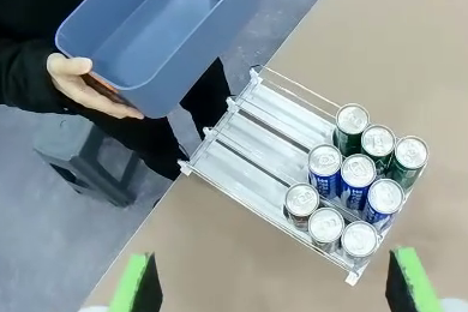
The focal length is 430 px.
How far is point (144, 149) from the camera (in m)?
1.080
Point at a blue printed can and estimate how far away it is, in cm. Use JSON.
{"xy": [385, 193], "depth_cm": 59.4}
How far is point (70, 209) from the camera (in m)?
1.753
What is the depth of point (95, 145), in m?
1.466
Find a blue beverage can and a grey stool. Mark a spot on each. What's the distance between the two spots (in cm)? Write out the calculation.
Blue beverage can: pixel (324, 162), depth ≈ 62.7 cm
Grey stool: pixel (69, 139), depth ≈ 142.3 cm
Offset across the image ≈ 80.6 cm
Depth offset = 142.3 − 62.7 = 79.6 cm
Straight-line distance = √(offset across the image² + depth offset²) = √(80.6² + 79.6²) = 113.3 cm
